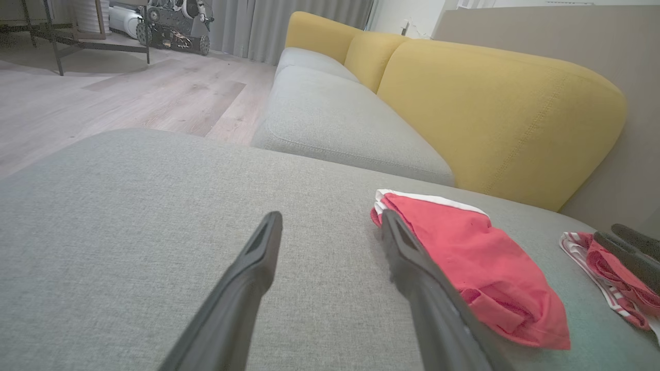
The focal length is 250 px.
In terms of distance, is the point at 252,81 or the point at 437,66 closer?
the point at 437,66

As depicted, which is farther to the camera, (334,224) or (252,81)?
(252,81)

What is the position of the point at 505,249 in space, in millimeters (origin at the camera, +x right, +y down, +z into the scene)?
(172, 52, 244)

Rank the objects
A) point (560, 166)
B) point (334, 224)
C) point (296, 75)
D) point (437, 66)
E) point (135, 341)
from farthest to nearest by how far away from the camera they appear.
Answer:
1. point (296, 75)
2. point (437, 66)
3. point (560, 166)
4. point (334, 224)
5. point (135, 341)

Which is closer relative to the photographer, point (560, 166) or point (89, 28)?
point (560, 166)

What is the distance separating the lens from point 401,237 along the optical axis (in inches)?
3.44

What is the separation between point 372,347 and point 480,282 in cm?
9.7

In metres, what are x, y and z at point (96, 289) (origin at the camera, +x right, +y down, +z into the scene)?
(-0.164, 0.065, 0.170)

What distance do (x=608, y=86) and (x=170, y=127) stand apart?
1531 millimetres

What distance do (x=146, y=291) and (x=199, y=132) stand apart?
120.6 cm

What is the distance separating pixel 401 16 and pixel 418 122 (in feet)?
5.672

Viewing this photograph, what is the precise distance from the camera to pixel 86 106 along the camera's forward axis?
112.3 cm

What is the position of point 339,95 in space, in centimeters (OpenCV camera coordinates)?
(3.5, -39.7, 97.9)

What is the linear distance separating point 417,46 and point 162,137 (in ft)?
4.044

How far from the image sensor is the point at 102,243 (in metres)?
0.199

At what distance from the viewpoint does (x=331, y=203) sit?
32.4 centimetres

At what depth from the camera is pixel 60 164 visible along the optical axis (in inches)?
10.79

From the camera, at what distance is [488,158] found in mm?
665

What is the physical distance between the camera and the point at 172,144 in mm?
367

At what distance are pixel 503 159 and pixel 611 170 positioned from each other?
1.029ft

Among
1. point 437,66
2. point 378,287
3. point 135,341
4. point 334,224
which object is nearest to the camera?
point 135,341

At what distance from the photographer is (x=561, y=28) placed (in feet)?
2.691

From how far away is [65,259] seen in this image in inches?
7.14
